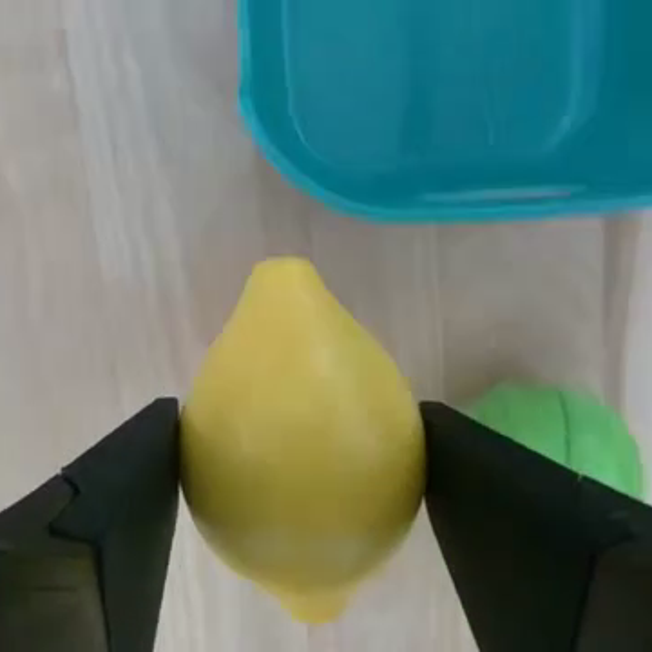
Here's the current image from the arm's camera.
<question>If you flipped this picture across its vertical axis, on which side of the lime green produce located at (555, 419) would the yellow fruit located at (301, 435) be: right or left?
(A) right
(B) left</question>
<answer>(A) right</answer>
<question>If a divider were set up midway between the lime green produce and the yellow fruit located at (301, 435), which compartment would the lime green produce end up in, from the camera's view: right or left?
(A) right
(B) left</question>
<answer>(A) right</answer>
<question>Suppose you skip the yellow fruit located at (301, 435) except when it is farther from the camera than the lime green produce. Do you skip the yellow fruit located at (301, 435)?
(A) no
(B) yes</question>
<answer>(B) yes</answer>
